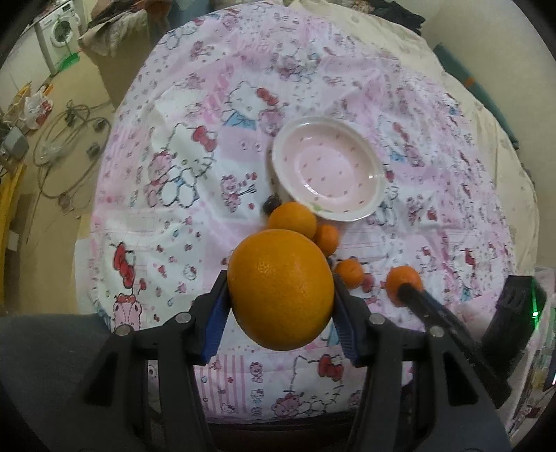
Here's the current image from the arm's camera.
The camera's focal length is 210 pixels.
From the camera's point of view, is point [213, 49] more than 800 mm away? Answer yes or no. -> no
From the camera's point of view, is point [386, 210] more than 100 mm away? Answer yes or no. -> yes
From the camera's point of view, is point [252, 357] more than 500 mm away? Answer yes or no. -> no
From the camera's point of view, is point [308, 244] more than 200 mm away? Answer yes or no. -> no
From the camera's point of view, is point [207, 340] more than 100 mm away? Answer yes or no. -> no
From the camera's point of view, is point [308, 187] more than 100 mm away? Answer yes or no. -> yes
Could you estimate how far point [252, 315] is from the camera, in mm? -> roughly 89 mm
